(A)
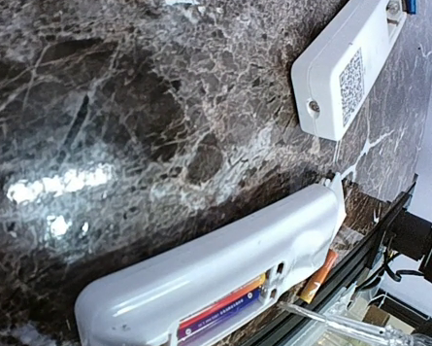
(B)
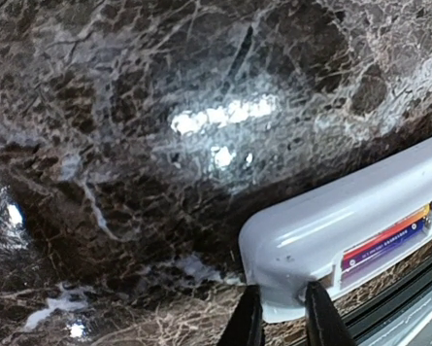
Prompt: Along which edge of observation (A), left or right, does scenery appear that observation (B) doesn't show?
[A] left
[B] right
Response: B

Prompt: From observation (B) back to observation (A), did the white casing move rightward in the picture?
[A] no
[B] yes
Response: A

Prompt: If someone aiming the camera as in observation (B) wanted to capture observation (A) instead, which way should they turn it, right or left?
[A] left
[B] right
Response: B

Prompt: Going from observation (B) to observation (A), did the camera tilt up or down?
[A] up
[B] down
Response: A

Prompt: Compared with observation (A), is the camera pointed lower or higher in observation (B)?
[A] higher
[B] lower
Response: B

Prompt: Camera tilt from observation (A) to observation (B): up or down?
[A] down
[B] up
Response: A

